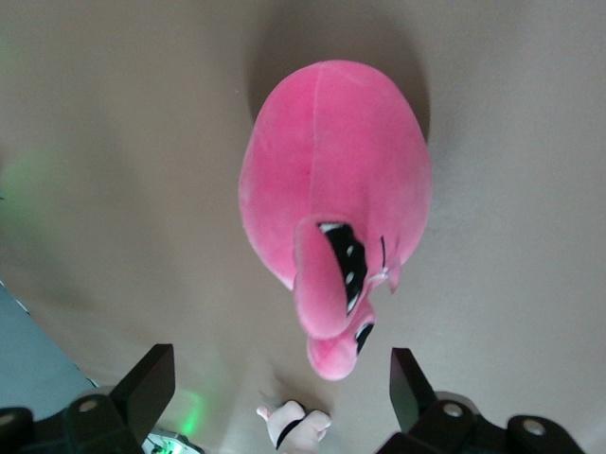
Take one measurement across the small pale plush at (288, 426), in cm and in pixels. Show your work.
True span ≈ 13.3 cm
Opposite edges: (258, 414), (320, 439)
Span in pixels = √((320 - 258)² + (439 - 414)²) = 67 px
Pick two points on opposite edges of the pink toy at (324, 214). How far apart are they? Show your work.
True span ≈ 13.7 cm
Opposite edges: (239, 186), (416, 245)
Span in pixels = √((416 - 239)² + (245 - 186)²) = 187 px
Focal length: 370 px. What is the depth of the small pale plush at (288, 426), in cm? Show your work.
Depth = focal length · true span / span in pixels = 370 · 13.3 / 67 = 73.4 cm
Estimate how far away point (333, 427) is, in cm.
72.7
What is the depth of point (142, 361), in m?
0.132
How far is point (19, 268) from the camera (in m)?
0.676
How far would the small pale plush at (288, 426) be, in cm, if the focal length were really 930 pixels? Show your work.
Depth = focal length · true span / span in pixels = 930 · 13.3 / 67 = 184.6 cm
